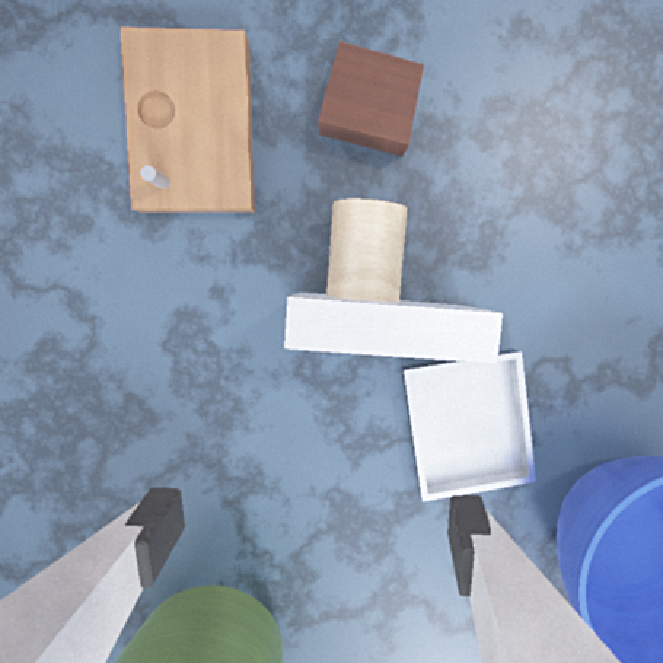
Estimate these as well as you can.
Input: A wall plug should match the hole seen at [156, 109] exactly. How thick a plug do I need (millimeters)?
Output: 17mm.
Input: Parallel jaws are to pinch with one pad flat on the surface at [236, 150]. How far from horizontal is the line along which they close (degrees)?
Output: 90 deg.
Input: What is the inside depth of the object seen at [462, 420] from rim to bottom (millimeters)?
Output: 10mm.
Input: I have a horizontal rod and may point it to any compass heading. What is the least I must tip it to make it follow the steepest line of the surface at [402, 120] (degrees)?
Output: 25 deg.
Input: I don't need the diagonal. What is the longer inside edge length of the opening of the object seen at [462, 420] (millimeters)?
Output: 65mm.
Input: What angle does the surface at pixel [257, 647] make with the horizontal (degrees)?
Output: 84 deg.
